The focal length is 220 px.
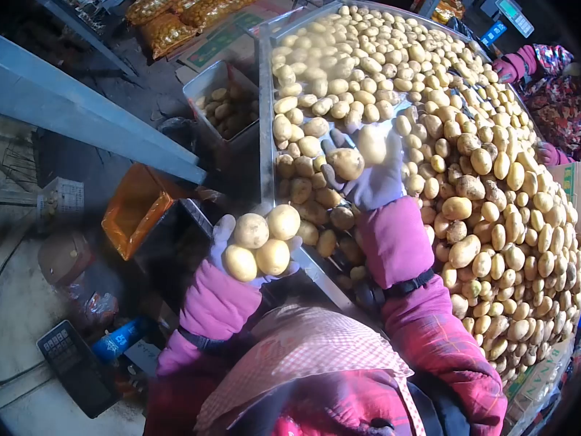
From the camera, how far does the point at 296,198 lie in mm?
419

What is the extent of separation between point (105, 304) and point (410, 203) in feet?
7.578

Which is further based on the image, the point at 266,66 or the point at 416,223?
the point at 266,66

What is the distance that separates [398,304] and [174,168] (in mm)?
522

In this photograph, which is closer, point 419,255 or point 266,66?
point 419,255

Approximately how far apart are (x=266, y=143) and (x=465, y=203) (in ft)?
1.319

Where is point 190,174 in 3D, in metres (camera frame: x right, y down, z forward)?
(-0.265, -0.117, 0.548)

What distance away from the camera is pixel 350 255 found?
42.0 cm

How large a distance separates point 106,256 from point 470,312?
91.38 inches

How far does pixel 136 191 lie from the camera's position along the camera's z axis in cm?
70.6

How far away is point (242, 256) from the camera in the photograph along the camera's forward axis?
275mm

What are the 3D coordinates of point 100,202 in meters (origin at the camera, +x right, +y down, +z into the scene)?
(-1.952, -0.179, 1.686)

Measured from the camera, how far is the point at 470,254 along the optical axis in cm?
32.0

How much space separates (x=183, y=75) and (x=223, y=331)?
1879 mm

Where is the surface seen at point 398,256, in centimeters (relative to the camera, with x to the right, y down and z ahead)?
(15.2, 5.2, 28.4)

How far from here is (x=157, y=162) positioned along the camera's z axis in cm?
37.7

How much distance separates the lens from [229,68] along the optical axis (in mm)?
691

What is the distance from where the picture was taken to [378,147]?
0.933 ft

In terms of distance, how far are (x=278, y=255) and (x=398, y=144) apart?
232 millimetres

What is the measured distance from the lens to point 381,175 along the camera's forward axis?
304 mm
